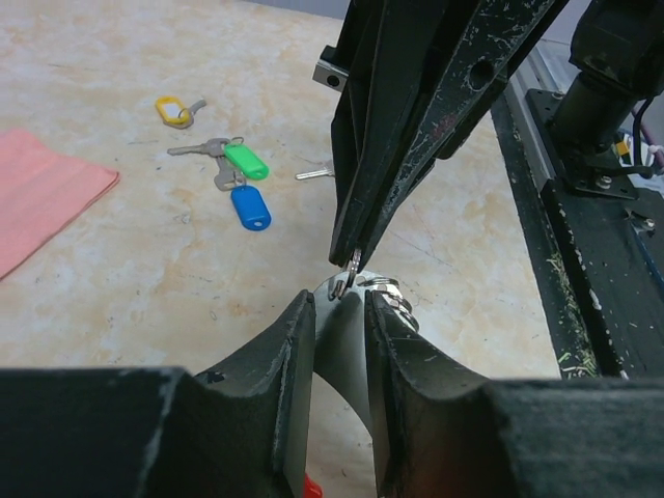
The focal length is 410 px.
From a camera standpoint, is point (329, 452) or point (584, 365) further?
point (584, 365)

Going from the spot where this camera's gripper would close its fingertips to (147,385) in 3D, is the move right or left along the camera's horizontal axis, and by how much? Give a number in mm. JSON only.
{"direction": "left", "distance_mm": 17}

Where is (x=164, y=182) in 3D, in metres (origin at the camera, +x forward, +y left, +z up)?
(0.315, 0.135, 0.053)

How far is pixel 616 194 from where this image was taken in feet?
1.240

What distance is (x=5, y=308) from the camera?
8.98 inches

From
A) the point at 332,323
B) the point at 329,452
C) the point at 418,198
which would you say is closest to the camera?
the point at 332,323

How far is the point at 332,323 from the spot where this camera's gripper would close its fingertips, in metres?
0.012

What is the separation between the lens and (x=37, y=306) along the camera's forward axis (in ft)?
0.761

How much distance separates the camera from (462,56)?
13.1 centimetres

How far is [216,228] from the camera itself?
29.2cm

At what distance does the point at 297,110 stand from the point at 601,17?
28.2cm

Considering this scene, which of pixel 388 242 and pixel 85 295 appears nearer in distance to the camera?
pixel 85 295

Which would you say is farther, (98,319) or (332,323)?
(98,319)

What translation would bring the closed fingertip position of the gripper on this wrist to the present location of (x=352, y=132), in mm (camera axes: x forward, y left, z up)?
(36, -6, 73)

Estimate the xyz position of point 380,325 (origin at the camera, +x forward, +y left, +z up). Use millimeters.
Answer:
(112, -12, -21)

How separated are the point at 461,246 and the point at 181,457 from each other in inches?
11.98

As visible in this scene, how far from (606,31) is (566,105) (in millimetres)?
83

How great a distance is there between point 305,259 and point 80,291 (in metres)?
0.140

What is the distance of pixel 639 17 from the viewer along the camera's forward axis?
1.060 ft

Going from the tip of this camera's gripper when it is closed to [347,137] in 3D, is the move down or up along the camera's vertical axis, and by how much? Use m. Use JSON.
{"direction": "up", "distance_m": 0.070}

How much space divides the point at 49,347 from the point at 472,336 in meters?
0.248

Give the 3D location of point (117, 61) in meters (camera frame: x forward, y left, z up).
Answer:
(0.427, 0.234, 0.200)

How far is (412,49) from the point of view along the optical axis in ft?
0.430

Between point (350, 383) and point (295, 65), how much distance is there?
0.423 m

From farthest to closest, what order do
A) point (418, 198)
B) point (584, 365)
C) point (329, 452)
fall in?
point (418, 198) → point (584, 365) → point (329, 452)

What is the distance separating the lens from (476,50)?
12.9 centimetres

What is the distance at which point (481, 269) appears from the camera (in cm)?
30.3
